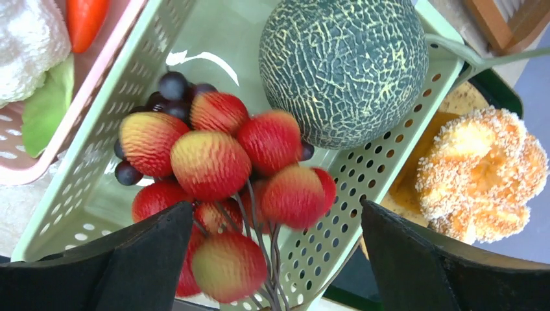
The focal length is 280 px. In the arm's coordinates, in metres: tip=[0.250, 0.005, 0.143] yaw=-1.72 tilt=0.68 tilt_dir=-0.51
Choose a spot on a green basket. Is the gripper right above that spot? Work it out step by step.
Green basket: at (78, 168)
Spot straight below the gripper: (271, 203)
Error right in the picture ≈ -0.112 m
Error up in the picture ≈ 0.016 m
Picture right, in the arm's axes = (cos(yaw), sin(yaw)) = (cos(-1.72), sin(-1.72)) = (-0.149, -0.989)
Picture up, in the arm's axes = (-sin(yaw), cos(yaw)) = (0.989, -0.149)
Move = error right × picture right + error up × picture up = -0.112 × (-0.149, -0.989) + 0.016 × (0.989, -0.149) = (0.033, 0.108) m
Goal = tip + move = (0.250, 0.005) + (0.033, 0.108) = (0.283, 0.113) m
Length of the move = √(0.033² + 0.108²) = 0.113 m
Lined up (within 0.02 m)? 0.113 ≥ 0.02, so no
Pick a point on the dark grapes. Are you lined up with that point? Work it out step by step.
Dark grapes: at (172, 87)
Spot straight below the gripper: (271, 203)
Error right in the picture ≈ -0.053 m
Error up in the picture ≈ 0.066 m
Picture right, in the arm's axes = (cos(yaw), sin(yaw)) = (cos(-1.72), sin(-1.72)) = (-0.149, -0.989)
Picture up, in the arm's axes = (-sin(yaw), cos(yaw)) = (0.989, -0.149)
Move = error right × picture right + error up × picture up = -0.053 × (-0.149, -0.989) + 0.066 × (0.989, -0.149) = (0.073, 0.043) m
Goal = tip + move = (0.250, 0.005) + (0.073, 0.043) = (0.323, 0.048) m
Length of the move = √(0.073² + 0.043²) = 0.085 m
Lined up (within 0.02 m)? 0.085 ≥ 0.02, so no
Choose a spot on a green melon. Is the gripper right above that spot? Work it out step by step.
Green melon: at (344, 68)
Spot straight below the gripper: (271, 203)
Error right in the picture ≈ 0.043 m
Error up in the picture ≈ 0.074 m
Picture right, in the arm's axes = (cos(yaw), sin(yaw)) = (cos(-1.72), sin(-1.72)) = (-0.149, -0.989)
Picture up, in the arm's axes = (-sin(yaw), cos(yaw)) = (0.989, -0.149)
Move = error right × picture right + error up × picture up = 0.043 × (-0.149, -0.989) + 0.074 × (0.989, -0.149) = (0.067, -0.054) m
Goal = tip + move = (0.250, 0.005) + (0.067, -0.054) = (0.317, -0.049) m
Length of the move = √(0.067² + (-0.054)²) = 0.086 m
Lined up (within 0.02 m)? 0.086 ≥ 0.02, so no
